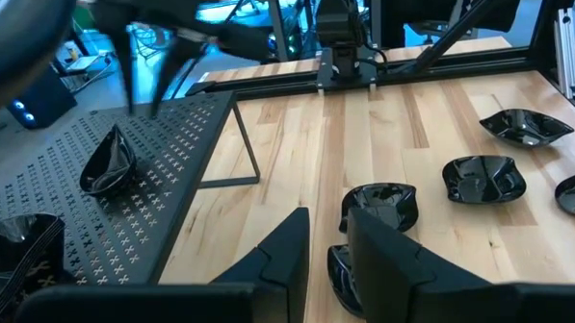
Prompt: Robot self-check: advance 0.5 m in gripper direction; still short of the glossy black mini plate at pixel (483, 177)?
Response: Nope

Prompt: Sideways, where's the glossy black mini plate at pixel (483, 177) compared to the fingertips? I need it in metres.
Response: Right 0.215 m

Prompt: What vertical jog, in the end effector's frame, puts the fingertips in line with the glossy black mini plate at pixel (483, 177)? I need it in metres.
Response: Down 0.085 m

